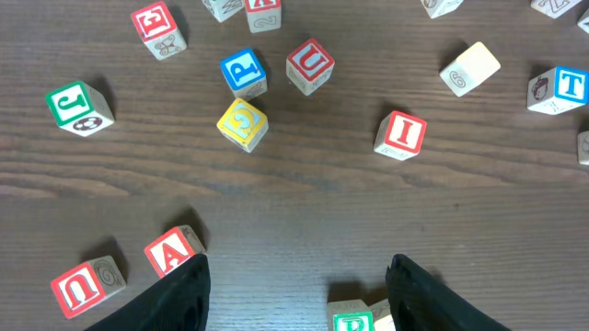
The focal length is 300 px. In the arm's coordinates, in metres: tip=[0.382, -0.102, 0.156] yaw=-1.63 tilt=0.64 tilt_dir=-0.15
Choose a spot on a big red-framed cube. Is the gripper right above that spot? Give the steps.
Big red-framed cube: pixel (401, 130)
Spot straight below the gripper: (282, 238)
Error right in the picture ≈ 0.095 m
Error up in the picture ≈ 0.089 m
Picture right, in the arm's axes = (cos(yaw), sin(yaw)) = (cos(-1.63), sin(-1.63)) = (-0.059, -0.998)
Picture up, in the arm's axes = (-sin(yaw), cos(yaw)) = (0.998, -0.059)
Move = error right × picture right + error up × picture up = 0.095 × (-0.059, -0.998) + 0.089 × (0.998, -0.059) = (0.083, -0.100) m
New position = tip + move = (0.382, -0.102) + (0.083, -0.100) = (0.465, -0.202) m
Length of the move = √(0.083² + (-0.100)²) = 0.130 m
Lined up (within 0.02 m)? 0.130 ≥ 0.02, so no
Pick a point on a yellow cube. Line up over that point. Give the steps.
Yellow cube: pixel (242, 124)
Spot straight below the gripper: (282, 238)
Error right in the picture ≈ -0.034 m
Error up in the picture ≈ 0.090 m
Picture right, in the arm's axes = (cos(yaw), sin(yaw)) = (cos(-1.63), sin(-1.63)) = (-0.059, -0.998)
Picture up, in the arm's axes = (-sin(yaw), cos(yaw)) = (0.998, -0.059)
Move = error right × picture right + error up × picture up = -0.034 × (-0.059, -0.998) + 0.090 × (0.998, -0.059) = (0.092, 0.029) m
New position = tip + move = (0.382, -0.102) + (0.092, 0.029) = (0.474, -0.073) m
Length of the move = √(0.092² + 0.029²) = 0.096 m
Lined up before the move (within 0.02 m)? 0.096 ≥ 0.02, so no
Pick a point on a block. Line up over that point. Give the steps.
Block: pixel (93, 281)
Spot straight below the gripper: (282, 238)
Error right in the picture ≈ -0.137 m
Error up in the picture ≈ -0.031 m
Picture right, in the arm's axes = (cos(yaw), sin(yaw)) = (cos(-1.63), sin(-1.63)) = (-0.059, -0.998)
Picture up, in the arm's axes = (-sin(yaw), cos(yaw)) = (0.998, -0.059)
Move = error right × picture right + error up × picture up = -0.137 × (-0.059, -0.998) + (-0.031) × (0.998, -0.059) = (-0.023, 0.139) m
New position = tip + move = (0.382, -0.102) + (-0.023, 0.139) = (0.359, 0.037) m
Length of the move = √((-0.023)² + 0.139²) = 0.141 m
Lined up before the move (within 0.02 m)? 0.141 ≥ 0.02, so no
